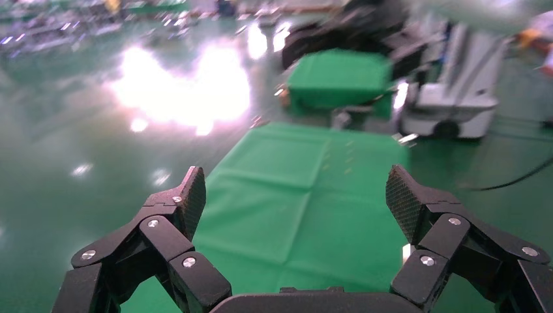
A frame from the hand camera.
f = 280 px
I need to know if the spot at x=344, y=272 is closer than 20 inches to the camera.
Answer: no
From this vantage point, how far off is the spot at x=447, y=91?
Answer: 60.5 inches
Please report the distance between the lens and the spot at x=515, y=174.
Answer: 52.9 inches
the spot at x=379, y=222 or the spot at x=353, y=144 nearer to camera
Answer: the spot at x=379, y=222
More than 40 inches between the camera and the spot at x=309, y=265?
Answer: no
